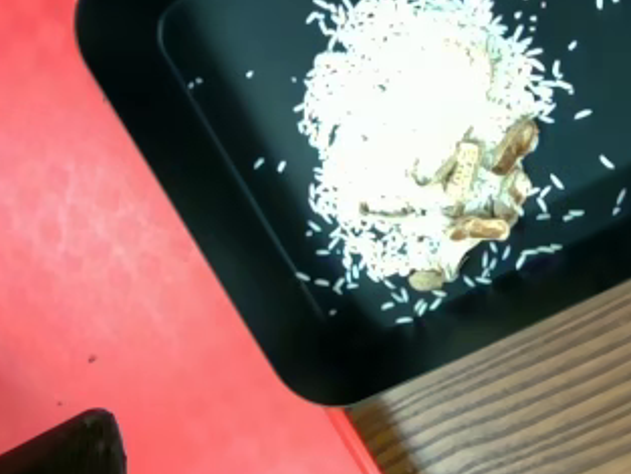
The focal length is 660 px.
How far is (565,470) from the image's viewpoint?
0.937 ft

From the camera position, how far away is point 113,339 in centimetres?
33.3

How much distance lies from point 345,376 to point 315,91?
0.119 meters

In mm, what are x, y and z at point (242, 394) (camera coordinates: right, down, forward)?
(-32, 73, 321)

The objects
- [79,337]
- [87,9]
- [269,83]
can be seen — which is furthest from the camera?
[79,337]

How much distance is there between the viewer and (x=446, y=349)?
0.255 m

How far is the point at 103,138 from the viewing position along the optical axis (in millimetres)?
306

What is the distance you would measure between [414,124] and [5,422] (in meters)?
0.261

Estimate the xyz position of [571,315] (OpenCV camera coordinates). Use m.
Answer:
(0.109, 0.034, 0.266)

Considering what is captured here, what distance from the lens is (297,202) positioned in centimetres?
28.6

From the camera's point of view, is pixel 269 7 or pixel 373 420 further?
pixel 373 420

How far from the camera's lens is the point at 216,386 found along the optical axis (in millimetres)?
324

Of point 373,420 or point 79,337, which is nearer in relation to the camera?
point 373,420

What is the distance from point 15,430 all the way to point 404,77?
0.267 meters

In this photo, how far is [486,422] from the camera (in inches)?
11.45

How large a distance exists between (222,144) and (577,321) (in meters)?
0.169

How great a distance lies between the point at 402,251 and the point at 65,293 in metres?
0.163

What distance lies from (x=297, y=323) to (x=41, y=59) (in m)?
0.159

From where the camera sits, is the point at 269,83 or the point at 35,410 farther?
the point at 35,410

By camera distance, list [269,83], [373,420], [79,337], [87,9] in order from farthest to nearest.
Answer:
[79,337]
[373,420]
[269,83]
[87,9]

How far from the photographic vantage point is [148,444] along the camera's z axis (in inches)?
13.57

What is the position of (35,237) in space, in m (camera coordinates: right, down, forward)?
(-0.127, -0.001, 0.330)

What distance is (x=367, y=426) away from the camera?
0.309m
